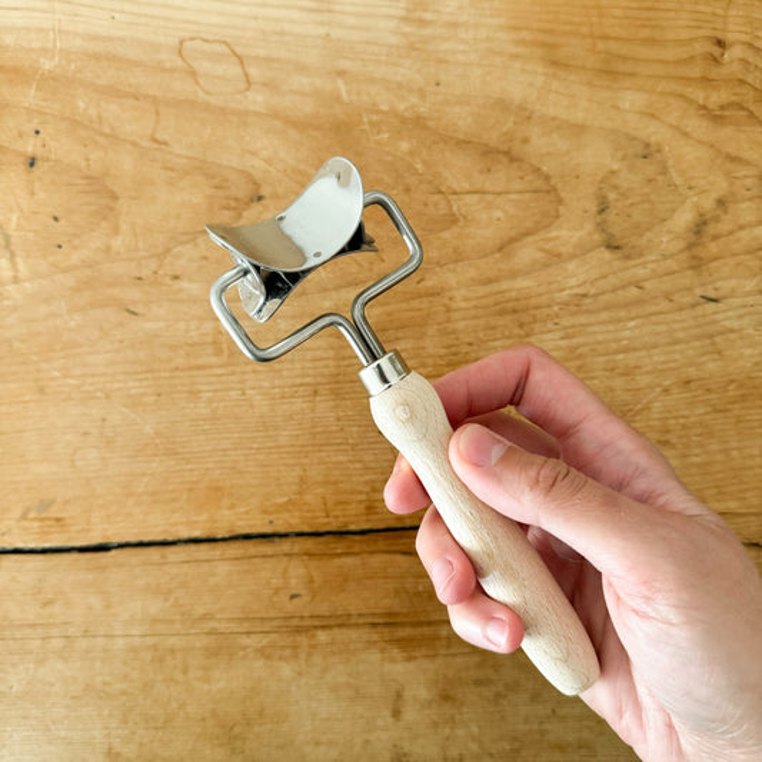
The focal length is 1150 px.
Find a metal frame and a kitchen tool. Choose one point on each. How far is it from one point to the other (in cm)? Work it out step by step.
Metal frame: pixel (329, 319), depth ≈ 35.5 cm
Kitchen tool: pixel (396, 398), depth ≈ 34.7 cm
Difference in the image plane ≈ 3.2 cm
Depth difference = 35.5 - 34.7 = 0.8 cm
Distance = √(difference in the image plane² + depth difference²) = √(3.2² + 0.8²) = 3.3 cm
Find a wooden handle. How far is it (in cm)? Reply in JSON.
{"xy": [488, 536], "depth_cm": 35.6}
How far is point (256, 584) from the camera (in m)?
0.442
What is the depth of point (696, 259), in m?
0.440
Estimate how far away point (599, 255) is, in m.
0.439
